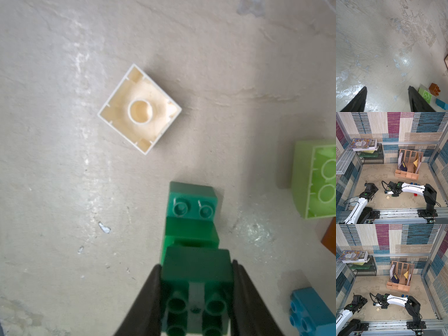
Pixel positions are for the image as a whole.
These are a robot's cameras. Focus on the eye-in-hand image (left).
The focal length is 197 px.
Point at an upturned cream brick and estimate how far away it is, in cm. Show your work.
Location: (139, 109)
Endpoints: (119, 133), (158, 86)
Span in the image = √((158 − 119)² + (133 − 86)²) = 61 px
True span ≈ 3.2 cm
Distance = focal length × true span / span in the image = 197 × 3.2 / 61 = 10.3 cm
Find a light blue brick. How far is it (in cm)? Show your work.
Location: (311, 318)
Endpoints: (289, 316), (335, 316)
Span in the image = 335 − 289 = 46 px
True span ≈ 3.8 cm
Distance = focal length × true span / span in the image = 197 × 3.8 / 46 = 16.3 cm
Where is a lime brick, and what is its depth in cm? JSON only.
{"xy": [325, 179], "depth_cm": 13.2}
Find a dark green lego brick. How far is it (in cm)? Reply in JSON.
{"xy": [197, 268], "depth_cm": 8.8}
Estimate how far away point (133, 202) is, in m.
0.139
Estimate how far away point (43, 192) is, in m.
0.130
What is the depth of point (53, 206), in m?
0.133
